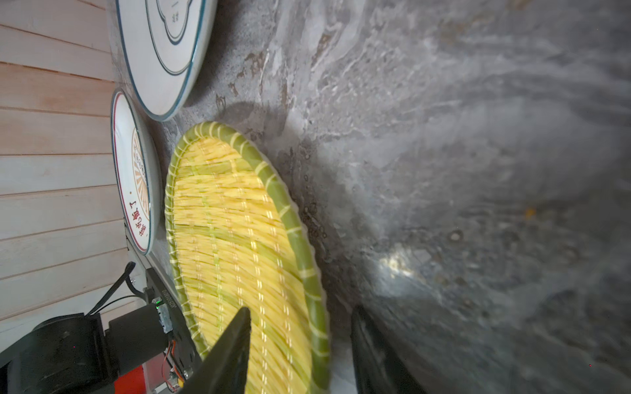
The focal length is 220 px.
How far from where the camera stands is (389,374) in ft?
0.200

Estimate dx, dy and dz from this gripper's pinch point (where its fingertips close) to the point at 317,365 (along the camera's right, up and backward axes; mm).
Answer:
(7, -8, 15)

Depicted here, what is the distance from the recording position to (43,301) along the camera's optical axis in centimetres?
44.5

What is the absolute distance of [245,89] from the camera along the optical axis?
13.0 centimetres

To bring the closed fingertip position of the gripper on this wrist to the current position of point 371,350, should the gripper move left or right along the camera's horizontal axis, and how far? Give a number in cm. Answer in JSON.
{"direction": "right", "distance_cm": 2.4}

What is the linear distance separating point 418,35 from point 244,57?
9.5 centimetres

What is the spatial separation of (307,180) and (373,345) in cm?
6.6

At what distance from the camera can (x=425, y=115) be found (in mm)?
69

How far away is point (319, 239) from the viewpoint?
10.6 centimetres

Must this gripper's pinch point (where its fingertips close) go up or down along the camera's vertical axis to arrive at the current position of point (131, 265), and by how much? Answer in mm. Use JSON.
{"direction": "down", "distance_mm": 49}

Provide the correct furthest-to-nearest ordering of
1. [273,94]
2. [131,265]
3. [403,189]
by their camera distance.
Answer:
[131,265], [273,94], [403,189]

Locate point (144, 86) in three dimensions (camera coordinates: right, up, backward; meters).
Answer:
(-0.147, 0.095, -0.208)

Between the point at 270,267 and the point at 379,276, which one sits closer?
the point at 379,276

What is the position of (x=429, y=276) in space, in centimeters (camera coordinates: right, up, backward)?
(4.3, -2.6, -7.4)

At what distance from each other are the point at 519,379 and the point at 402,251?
0.137ft

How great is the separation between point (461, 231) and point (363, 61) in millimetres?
63

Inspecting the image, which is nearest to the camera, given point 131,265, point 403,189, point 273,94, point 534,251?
point 534,251

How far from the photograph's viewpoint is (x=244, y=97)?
132mm

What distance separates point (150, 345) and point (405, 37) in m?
0.364

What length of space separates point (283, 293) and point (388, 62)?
0.344 ft

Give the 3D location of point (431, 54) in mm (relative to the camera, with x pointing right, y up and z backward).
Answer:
(39, 39, -66)

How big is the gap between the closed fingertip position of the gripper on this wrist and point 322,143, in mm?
72

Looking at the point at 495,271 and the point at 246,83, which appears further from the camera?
the point at 246,83

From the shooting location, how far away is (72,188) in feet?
1.446

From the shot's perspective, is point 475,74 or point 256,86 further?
point 256,86

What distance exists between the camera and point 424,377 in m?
0.079

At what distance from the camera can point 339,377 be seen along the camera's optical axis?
108mm
